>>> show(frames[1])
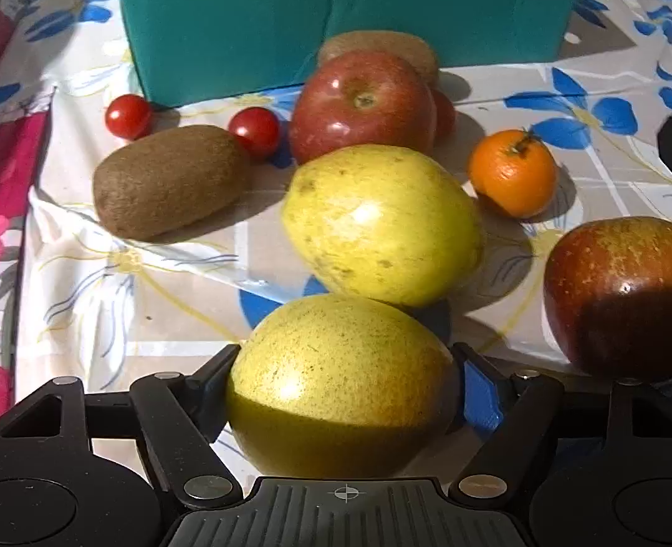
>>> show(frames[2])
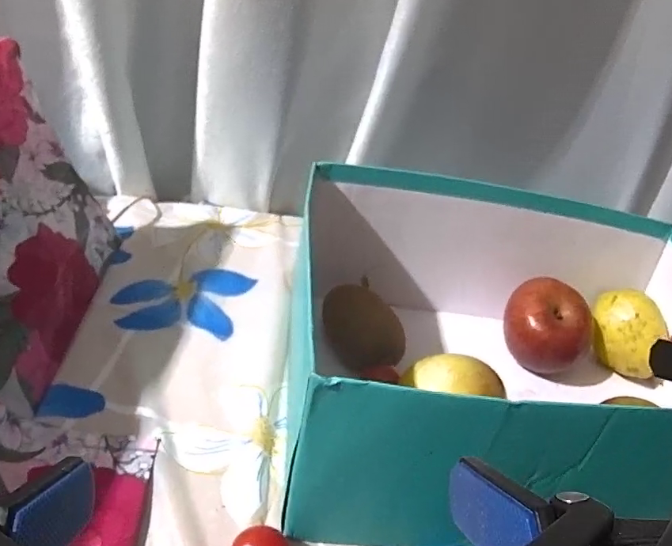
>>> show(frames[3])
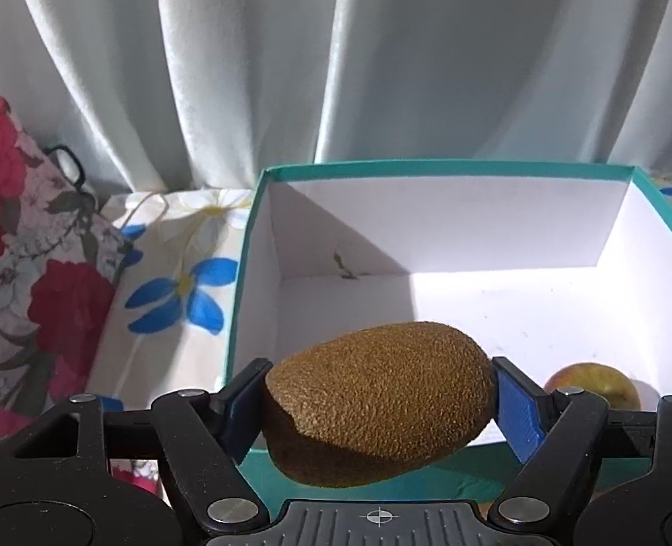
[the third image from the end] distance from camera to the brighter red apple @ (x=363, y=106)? 182mm
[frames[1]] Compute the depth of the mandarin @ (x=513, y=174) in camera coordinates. 186mm
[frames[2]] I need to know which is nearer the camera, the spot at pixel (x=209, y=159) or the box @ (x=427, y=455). the box @ (x=427, y=455)
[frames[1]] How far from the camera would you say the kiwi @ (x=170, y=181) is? 175mm
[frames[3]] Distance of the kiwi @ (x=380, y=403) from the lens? 115mm
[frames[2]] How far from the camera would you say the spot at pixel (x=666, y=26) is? 462mm
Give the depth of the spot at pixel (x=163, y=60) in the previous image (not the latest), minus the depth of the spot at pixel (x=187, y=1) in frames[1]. 283mm
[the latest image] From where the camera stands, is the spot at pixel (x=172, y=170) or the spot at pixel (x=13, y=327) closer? the spot at pixel (x=13, y=327)
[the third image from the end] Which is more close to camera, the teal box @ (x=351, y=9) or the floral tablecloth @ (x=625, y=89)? the teal box
